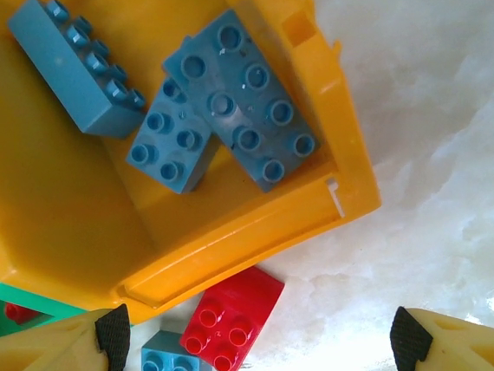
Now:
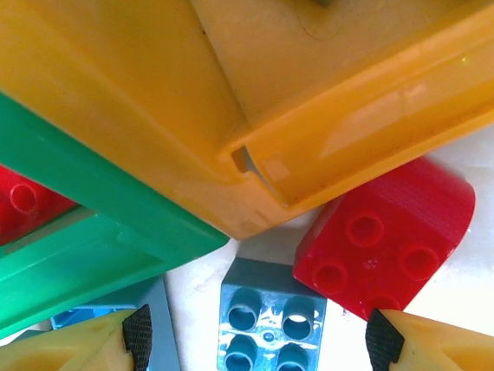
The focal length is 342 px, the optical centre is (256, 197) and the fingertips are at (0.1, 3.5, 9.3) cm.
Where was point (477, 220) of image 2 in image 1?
[293, 308]
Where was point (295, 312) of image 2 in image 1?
[179, 366]
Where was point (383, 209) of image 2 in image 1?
[222, 303]
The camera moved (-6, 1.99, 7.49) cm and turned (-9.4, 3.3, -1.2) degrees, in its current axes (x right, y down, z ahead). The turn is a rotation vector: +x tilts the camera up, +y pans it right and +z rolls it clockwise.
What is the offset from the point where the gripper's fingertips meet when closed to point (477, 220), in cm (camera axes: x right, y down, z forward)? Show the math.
Same point in image 1: (293, 308)
Lens distortion: small
Corrected for the turn = (293, 308) rotated by (9.4, -3.3, 1.2) degrees = (270, 249)
Shift in x = 270 - 477 = -207 px
Pixels from centre = 270 - 256 = 14 px
Depth = (focal length * move right - pixels from centre * move ahead) / shift = (342 * (-6) - 14 * 7.49) / (-207) = (-2052 - 104.86) / (-207) = -2156.86 / (-207) = 10.4 cm
Right of the camera = (x - centre x) * depth / focal length = (477 - 256) * 10.4 / 342 = 6.7 cm
Down from the camera = (y - centre y) * depth / focal length = (220 - 197) * 10.4 / 342 = 0.7 cm
Offset = (right, down, depth) - fingertips = (6.7, 0.7, 10.4) - (0.1, 3.5, 9.3) = (6.6, -2.8, 1.1) cm
Between the fingers? no
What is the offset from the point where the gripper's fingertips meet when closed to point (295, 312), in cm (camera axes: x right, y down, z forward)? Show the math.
Same point in image 1: (179, 366)
Lens distortion: small
Corrected for the turn = (179, 366) rotated by (9.4, -3.3, 1.2) degrees = (161, 301)
Shift in x = 161 - 295 = -134 px
Pixels from centre = 161 - 256 = -95 px
Depth = (focal length * move right - pixels from centre * move ahead) / shift = (342 * (-6) - (-95) * 7.49) / (-134) = (-2052 - (-711.55)) / (-134) = -1340.45 / (-134) = 10.0 cm
Right of the camera = (x - centre x) * depth / focal length = (295 - 256) * 10.0 / 342 = 1.1 cm
Down from the camera = (y - centre y) * depth / focal length = (312 - 197) * 10.0 / 342 = 3.4 cm
Offset = (right, down, depth) - fingertips = (1.1, 3.4, 10.0) - (0.1, 3.5, 9.3) = (1.0, -0.1, 0.7) cm
Between the fingers? maybe
